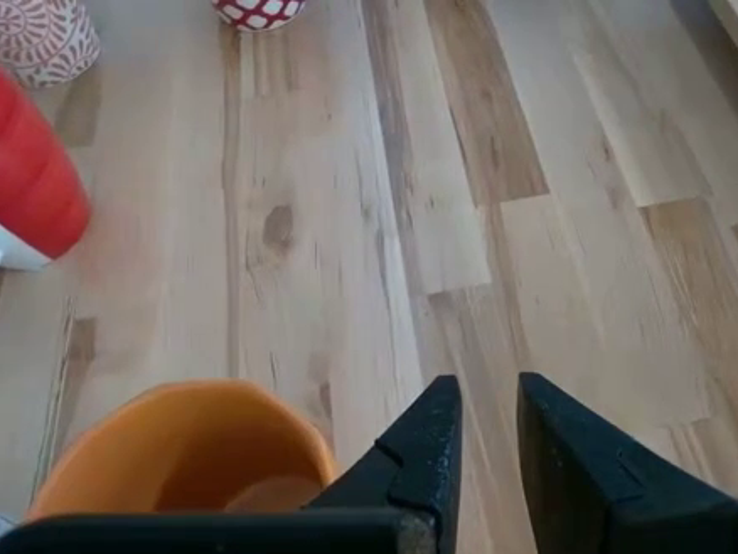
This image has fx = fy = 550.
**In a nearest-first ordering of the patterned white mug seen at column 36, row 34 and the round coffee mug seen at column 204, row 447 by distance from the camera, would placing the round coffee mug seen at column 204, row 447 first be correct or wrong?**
Correct

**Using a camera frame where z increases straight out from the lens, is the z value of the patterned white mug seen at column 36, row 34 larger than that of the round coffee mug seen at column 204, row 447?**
Yes

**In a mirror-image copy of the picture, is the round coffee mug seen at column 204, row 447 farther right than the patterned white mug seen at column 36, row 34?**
No

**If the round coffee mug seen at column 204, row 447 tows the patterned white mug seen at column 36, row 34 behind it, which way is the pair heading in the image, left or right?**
Right

